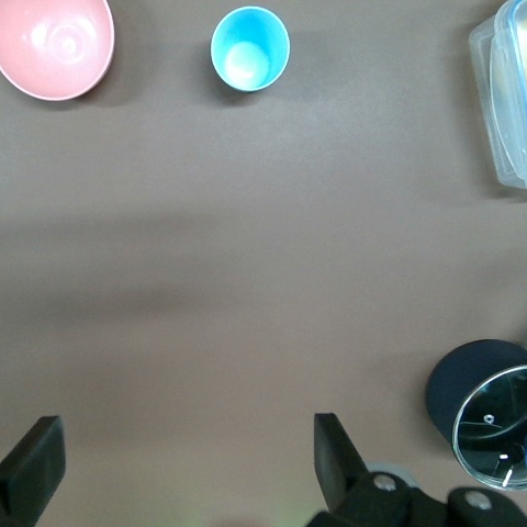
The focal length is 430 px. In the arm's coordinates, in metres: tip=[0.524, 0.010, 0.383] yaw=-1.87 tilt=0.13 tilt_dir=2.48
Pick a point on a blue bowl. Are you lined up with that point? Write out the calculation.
Blue bowl: pixel (251, 38)
Spot straight below the gripper: (221, 240)
Offset right in the picture: about 0.037 m
Offset up in the picture: about 0.231 m
Picture right, in the arm's axes = (cos(yaw), sin(yaw)) = (cos(-1.87), sin(-1.87)) = (-0.295, -0.956)
Picture up, in the arm's axes = (-sin(yaw), cos(yaw)) = (0.956, -0.295)
Move = offset right * picture right + offset up * picture up = 0.037 * (-0.295, -0.956) + 0.231 * (0.956, -0.295) = (0.210, -0.104) m
Goal = tip + move = (0.524, 0.010) + (0.210, -0.104) = (0.734, -0.094) m
Length of the move = sqrt(0.210^2 + (-0.104)^2) = 0.234 m
Lined up (within 0.02 m)? 0.234 >= 0.02, so no
